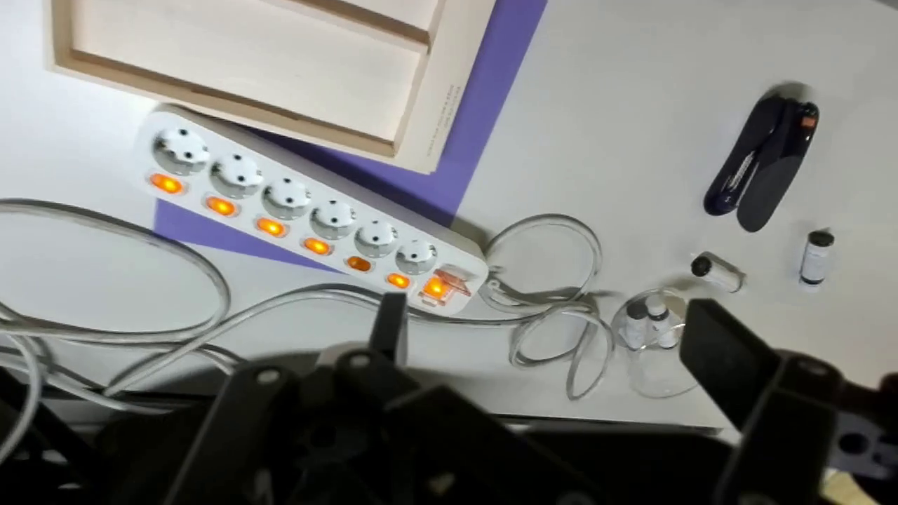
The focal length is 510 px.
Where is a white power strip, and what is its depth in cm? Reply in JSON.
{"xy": [216, 170], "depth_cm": 42.3}
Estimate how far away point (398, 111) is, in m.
0.439
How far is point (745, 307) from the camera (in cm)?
66.3
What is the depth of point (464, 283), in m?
0.514
